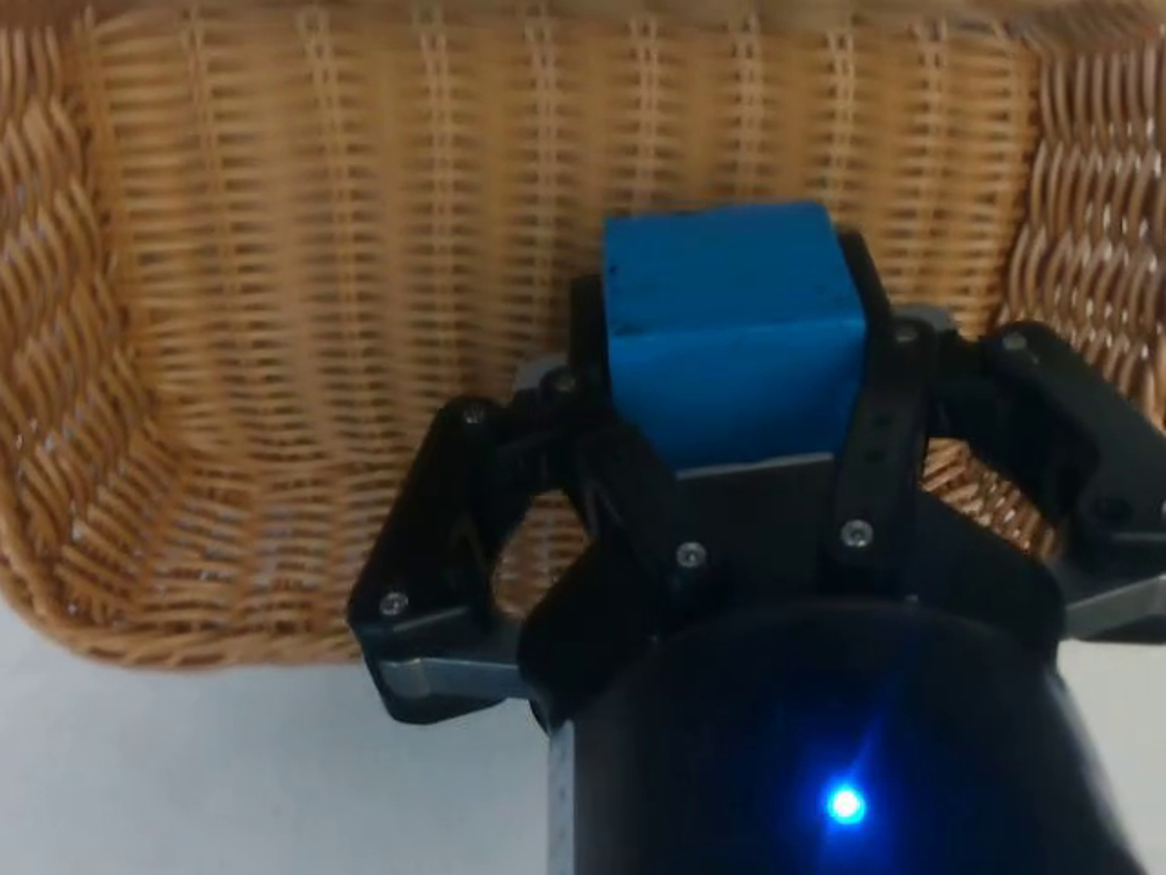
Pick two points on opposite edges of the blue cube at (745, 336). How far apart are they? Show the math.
Physical size ≈ 4.2 cm
Edges: (608, 350), (865, 325)
Size in the image = sqrt((865 - 608)^2 + (350 - 325)^2) = 258 px
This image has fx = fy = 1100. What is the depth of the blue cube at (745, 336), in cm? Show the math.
Depth = focal length * physical size / size in the image = 1100 * 4.2 / 258 = 17.9 cm
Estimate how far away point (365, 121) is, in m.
0.27
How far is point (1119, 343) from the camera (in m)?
0.28
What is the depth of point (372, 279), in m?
0.29
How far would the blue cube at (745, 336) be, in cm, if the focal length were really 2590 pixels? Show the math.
Depth = focal length * physical size / size in the image = 2590 * 4.2 / 258 = 42.2 cm
